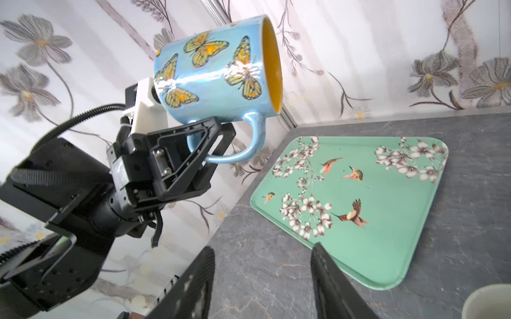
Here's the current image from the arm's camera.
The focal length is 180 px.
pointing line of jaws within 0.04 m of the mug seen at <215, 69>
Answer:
No.
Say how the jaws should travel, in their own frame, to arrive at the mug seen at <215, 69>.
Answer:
0.036 m to the left, 0.078 m up and 0.104 m forward.
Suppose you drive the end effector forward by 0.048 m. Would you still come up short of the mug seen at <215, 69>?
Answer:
Yes.
